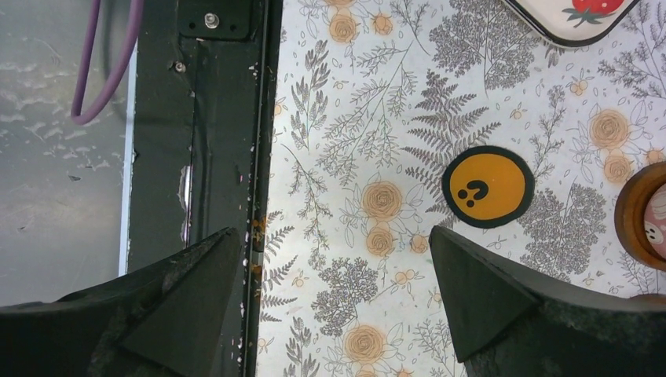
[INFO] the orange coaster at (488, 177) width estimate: 8.7 cm
